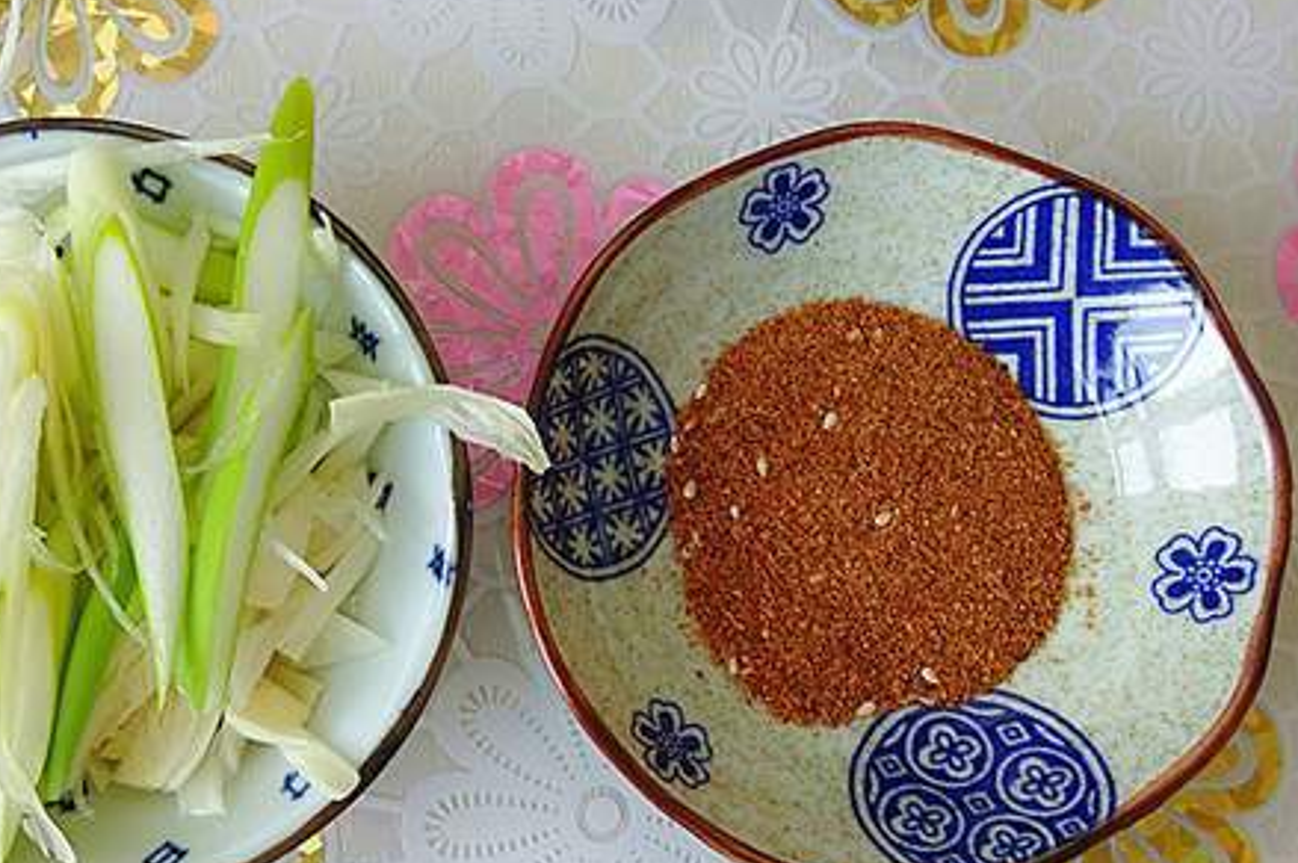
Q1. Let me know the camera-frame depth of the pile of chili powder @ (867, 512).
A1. 0.452 m

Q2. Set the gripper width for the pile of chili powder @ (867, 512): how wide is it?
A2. 0.063 m

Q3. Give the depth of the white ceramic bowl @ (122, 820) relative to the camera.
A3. 0.427 m

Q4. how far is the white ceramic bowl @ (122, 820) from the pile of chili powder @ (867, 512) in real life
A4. 0.128 m

